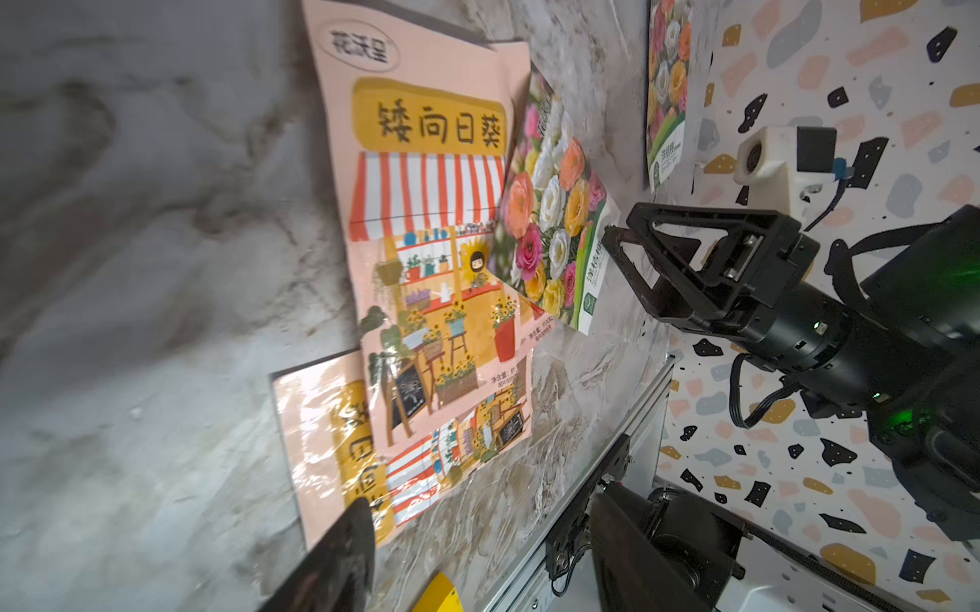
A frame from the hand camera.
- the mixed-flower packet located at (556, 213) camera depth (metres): 0.250
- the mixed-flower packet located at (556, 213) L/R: right
